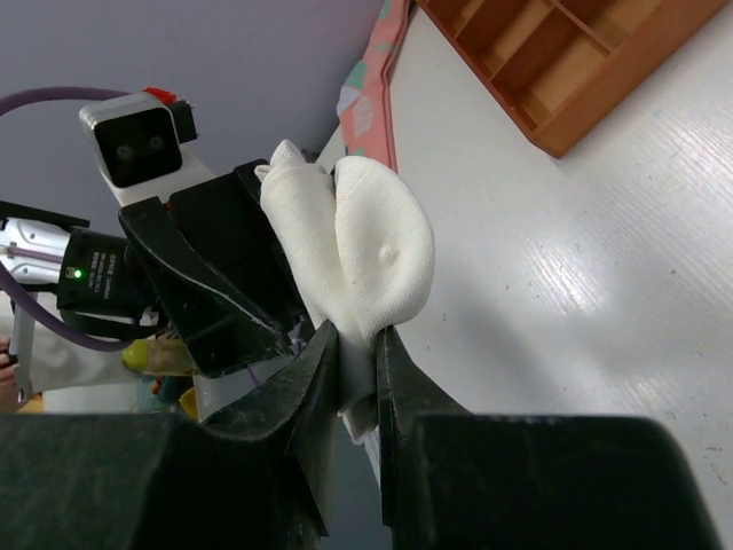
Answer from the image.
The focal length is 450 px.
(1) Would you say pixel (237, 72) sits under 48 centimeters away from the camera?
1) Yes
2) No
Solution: 2) No
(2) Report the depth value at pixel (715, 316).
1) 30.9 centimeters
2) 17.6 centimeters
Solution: 1) 30.9 centimeters
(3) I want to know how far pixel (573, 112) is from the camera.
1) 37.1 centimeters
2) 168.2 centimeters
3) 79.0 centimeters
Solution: 1) 37.1 centimeters
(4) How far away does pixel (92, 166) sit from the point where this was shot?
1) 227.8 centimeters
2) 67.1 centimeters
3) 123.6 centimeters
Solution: 2) 67.1 centimeters
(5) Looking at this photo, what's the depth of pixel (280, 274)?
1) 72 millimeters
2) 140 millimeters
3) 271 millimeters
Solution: 3) 271 millimeters
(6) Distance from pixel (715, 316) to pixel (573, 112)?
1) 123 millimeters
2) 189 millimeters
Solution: 2) 189 millimeters
